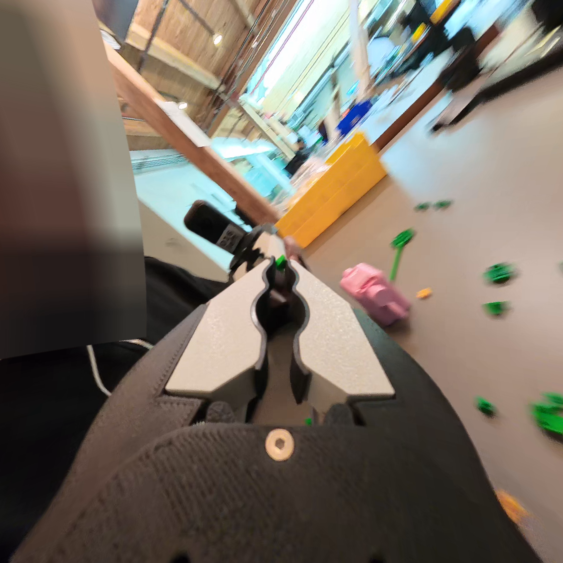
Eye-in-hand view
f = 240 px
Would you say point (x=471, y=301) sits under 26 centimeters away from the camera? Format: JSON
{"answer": true}

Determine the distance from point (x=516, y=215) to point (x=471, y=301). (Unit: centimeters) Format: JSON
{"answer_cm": 9.0}

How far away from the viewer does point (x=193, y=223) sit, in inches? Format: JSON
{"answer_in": 11.9}

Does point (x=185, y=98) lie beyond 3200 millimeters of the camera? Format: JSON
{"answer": true}

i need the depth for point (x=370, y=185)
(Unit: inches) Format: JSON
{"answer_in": 21.0}

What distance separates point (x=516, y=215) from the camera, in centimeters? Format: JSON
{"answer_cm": 19.8}

